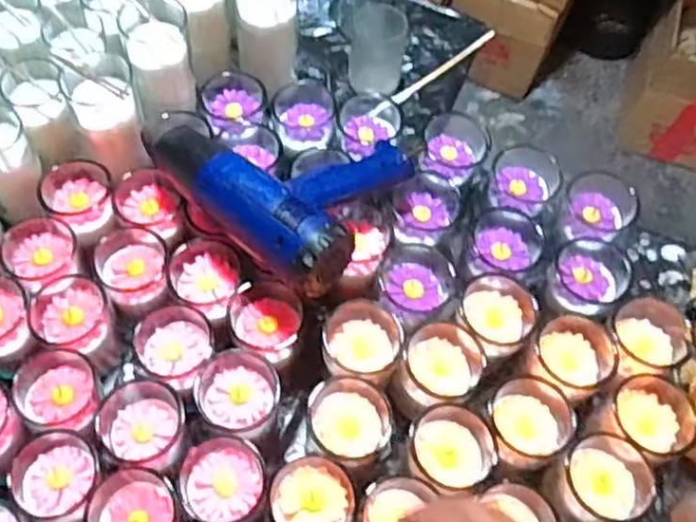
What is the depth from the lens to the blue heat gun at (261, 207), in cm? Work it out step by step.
Edges: (142, 141), (413, 168)
True size parallel to the image plane ≈ 25.6 cm
Size in the image = √((413 − 142)² + (168 − 141)²) = 272 px
Focal length ≈ 720 px
Depth = focal length × true size ÷ size in the image = 720 × 25.6 ÷ 272 = 67.8 cm
